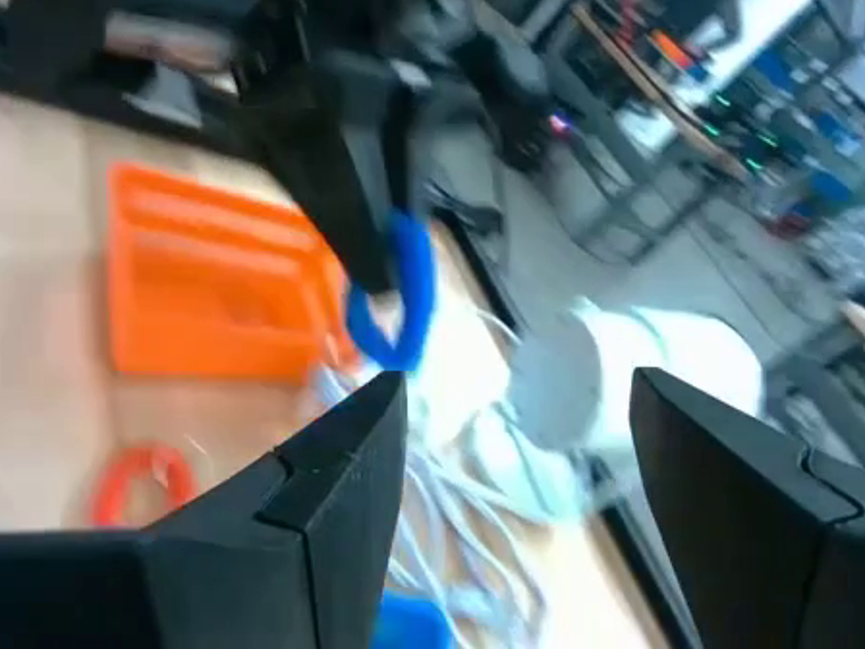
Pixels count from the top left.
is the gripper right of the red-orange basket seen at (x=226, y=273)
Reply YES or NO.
YES.
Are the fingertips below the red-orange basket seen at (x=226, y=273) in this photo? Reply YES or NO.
YES.
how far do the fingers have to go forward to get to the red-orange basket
Looks like 30.1 cm.
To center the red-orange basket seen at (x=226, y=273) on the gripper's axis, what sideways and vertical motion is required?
Shift 17.6 cm left and 7.5 cm down.
